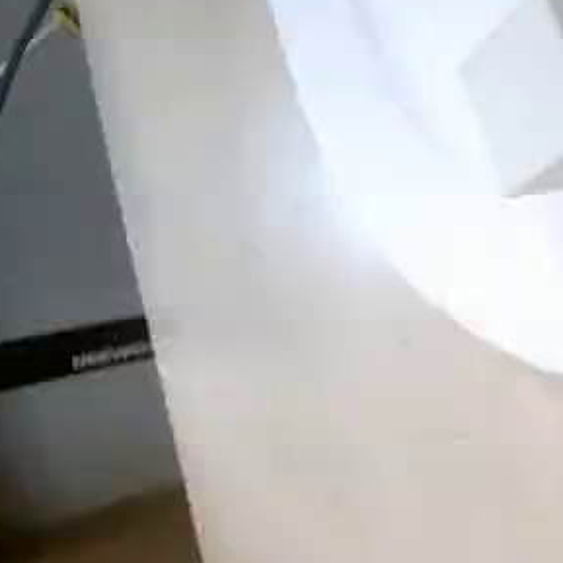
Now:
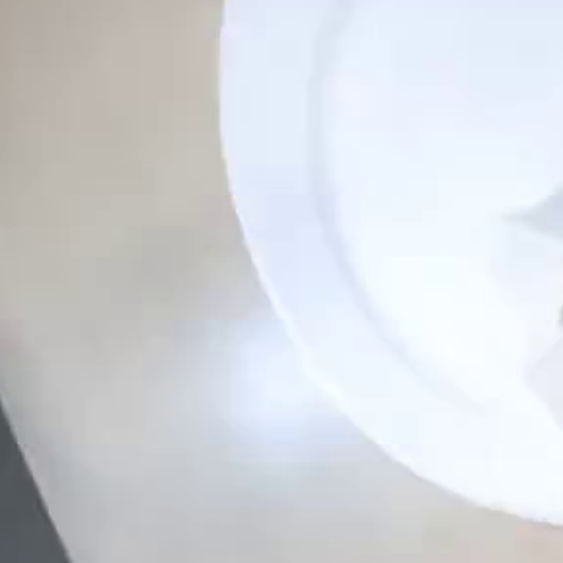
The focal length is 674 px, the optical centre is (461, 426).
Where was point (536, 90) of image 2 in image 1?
out of view
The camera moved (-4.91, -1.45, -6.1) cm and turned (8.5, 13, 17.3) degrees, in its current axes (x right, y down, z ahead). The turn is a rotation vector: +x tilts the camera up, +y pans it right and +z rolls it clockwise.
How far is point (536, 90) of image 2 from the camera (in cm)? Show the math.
Match in image 1: out of view, so can't triangulate
Depth by eye ≈ 18.3 cm
